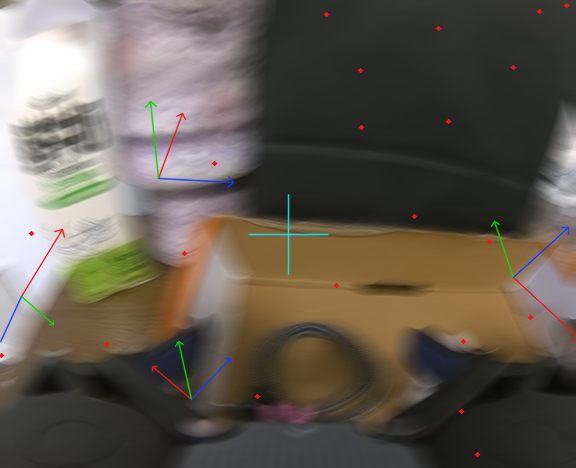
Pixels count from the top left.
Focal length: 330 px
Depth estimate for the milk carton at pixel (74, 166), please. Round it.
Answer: I'd say 8 inches.
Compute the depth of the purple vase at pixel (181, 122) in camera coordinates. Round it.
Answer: Estimated at 8 inches.
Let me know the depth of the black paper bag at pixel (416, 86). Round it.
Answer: I'd say 8 inches.
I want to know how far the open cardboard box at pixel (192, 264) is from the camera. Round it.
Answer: The camera is 8 inches from the open cardboard box at pixel (192, 264).
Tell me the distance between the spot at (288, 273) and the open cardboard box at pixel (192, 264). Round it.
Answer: About 4 inches apart.
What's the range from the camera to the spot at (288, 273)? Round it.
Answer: 11 inches, roughly.
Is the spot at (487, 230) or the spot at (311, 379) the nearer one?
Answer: The spot at (311, 379) is nearer.
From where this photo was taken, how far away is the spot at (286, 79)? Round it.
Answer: 8 inches, roughly.
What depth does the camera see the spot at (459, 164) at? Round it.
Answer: That's 9 inches.
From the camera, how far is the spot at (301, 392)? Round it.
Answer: It's roughly 8 inches from the lens.
